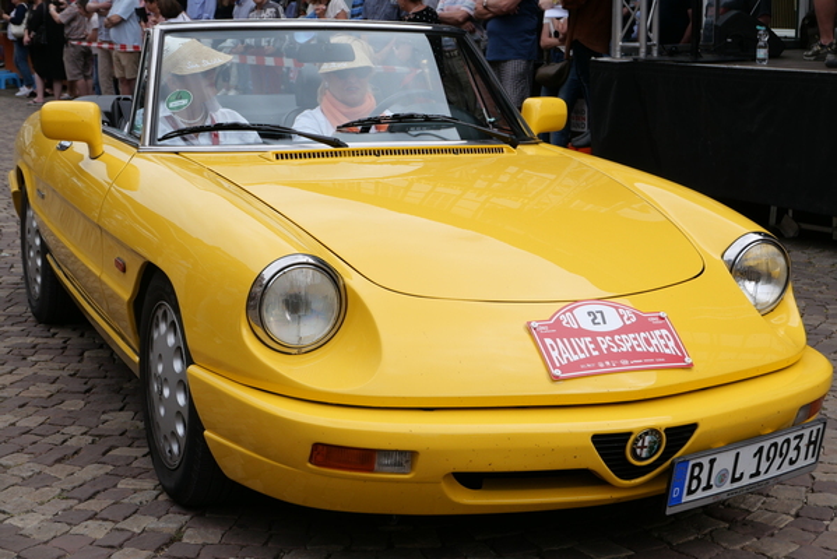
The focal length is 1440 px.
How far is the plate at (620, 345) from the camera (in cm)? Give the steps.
Edges: (536, 343), (675, 330)
Actual size ≈ 31.3 cm
Size in the image = √((675 − 536)² + (343 − 330)²) = 140 px
Depth = focal length × actual size ÷ size in the image = 1440 × 31.3 ÷ 140 = 321.9 cm
